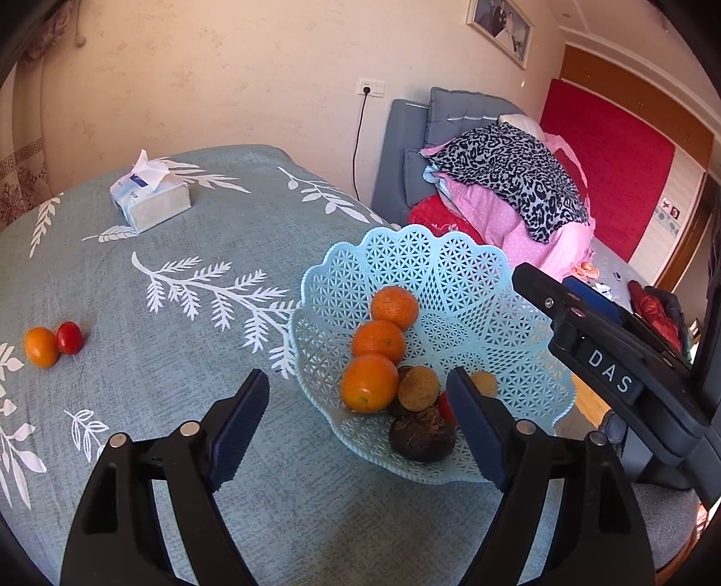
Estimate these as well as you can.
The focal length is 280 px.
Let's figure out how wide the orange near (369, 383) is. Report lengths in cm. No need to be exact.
around 3 cm
